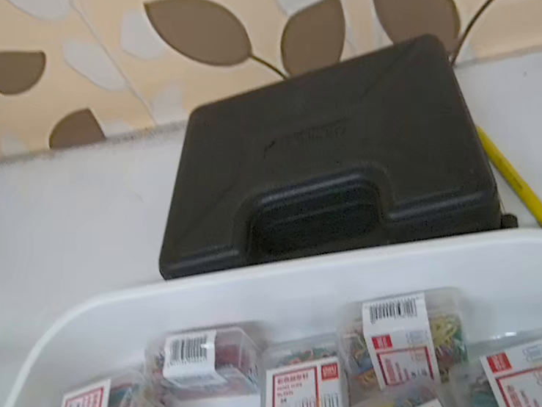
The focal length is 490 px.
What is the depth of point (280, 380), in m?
0.303
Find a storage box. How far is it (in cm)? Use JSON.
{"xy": [535, 278], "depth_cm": 26.6}
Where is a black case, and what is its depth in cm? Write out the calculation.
Location: (339, 159)
Edge pixels: (176, 175), (474, 130)
Span in the image = √((474 − 176)² + (175 − 130)²) = 301 px
True span ≈ 22.9 cm
Depth = focal length × true span / span in the image = 490 × 22.9 / 301 = 37.3 cm
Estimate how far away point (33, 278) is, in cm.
51.3
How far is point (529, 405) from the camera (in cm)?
24.4
